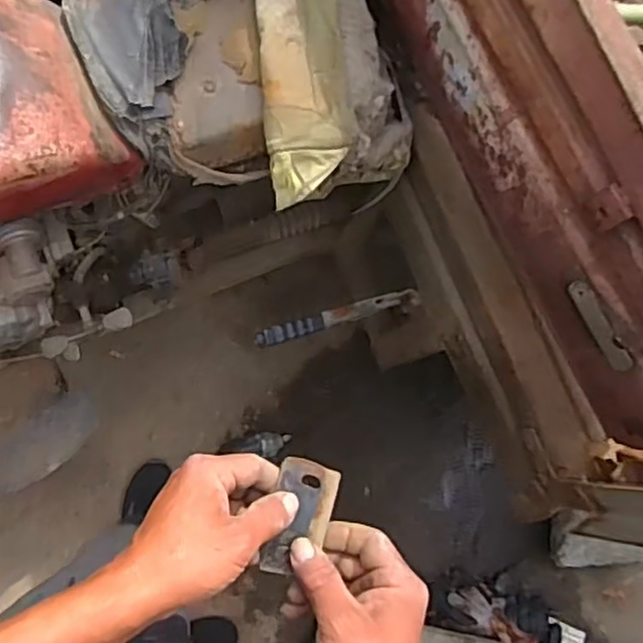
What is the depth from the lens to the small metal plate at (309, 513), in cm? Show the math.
Edges: (311, 460), (284, 575)
True size parallel to the image plane ≈ 8.3 cm
Size in the image = √((311 - 284)² + (575 - 460)²) = 118 px
Focal length ≈ 670 px
Depth = focal length × true size / size in the image = 670 × 8.3 / 118 = 47.1 cm
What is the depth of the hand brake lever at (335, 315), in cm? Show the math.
Edges: (254, 341), (417, 294)
True size parallel to the image plane ≈ 23.1 cm
Size in the image = √((417 - 254)² + (341 - 294)²) = 170 px
Depth = focal length × true size / size in the image = 670 × 23.1 / 170 = 91.0 cm
